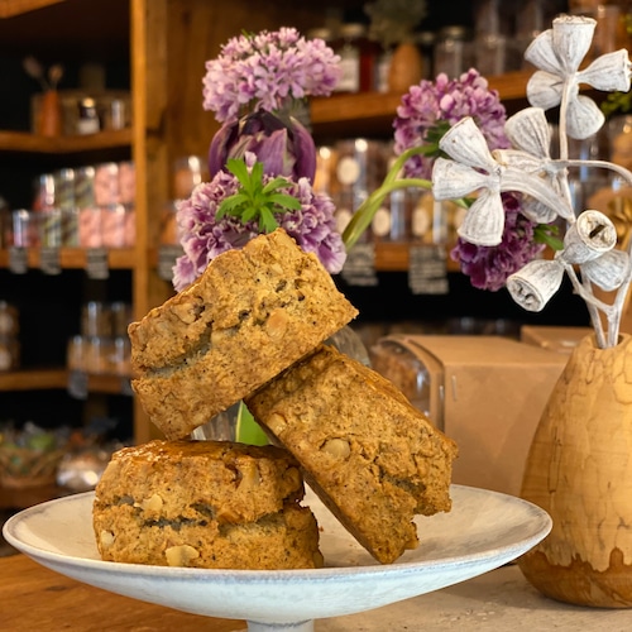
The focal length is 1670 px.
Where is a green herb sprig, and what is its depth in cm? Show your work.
Location: (257, 197)
Edge pixels: (226, 167), (297, 210)
Size in pixels = sqrt((297 - 226)^2 + (210 - 167)^2) = 83 px
True size ≈ 3.3 cm
Distance from the camera = focal length * true size / size in pixels = 1670 * 3.3 / 83 = 66.4 cm
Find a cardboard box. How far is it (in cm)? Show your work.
Location: (475, 398)
Edge pixels: (395, 335), (528, 441)
Size in pixels = sqrt((528 - 395)^2 + (441 - 335)^2) = 170 px
True size ≈ 7.3 cm
Distance from the camera = focal length * true size / size in pixels = 1670 * 7.3 / 170 = 71.7 cm
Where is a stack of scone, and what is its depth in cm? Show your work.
Location: (293, 407)
Edge pixels: (159, 309), (384, 561)
Size in pixels = sqrt((384 - 159)^2 + (561 - 309)^2) = 338 px
True size ≈ 11.5 cm
Distance from the camera = focal length * true size / size in pixels = 1670 * 11.5 / 338 = 56.8 cm
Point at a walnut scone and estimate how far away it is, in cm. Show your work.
Location: (204, 508)
Edge pixels: (95, 498), (312, 516)
Size in pixels = sqrt((312 - 95)^2 + (516 - 498)^2) = 218 px
True size ≈ 7.3 cm
Distance from the camera = focal length * true size / size in pixels = 1670 * 7.3 / 218 = 55.9 cm
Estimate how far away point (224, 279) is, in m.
0.569
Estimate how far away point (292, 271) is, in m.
0.577
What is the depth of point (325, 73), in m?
0.722
